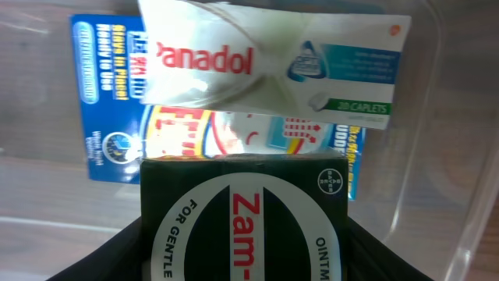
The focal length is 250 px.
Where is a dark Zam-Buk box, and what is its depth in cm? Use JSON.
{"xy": [245, 213], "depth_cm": 7.3}
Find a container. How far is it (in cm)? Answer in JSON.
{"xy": [429, 180], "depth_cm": 18.4}
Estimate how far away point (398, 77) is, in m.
0.170
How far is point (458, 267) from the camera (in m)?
0.197
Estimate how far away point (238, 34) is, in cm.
11.6
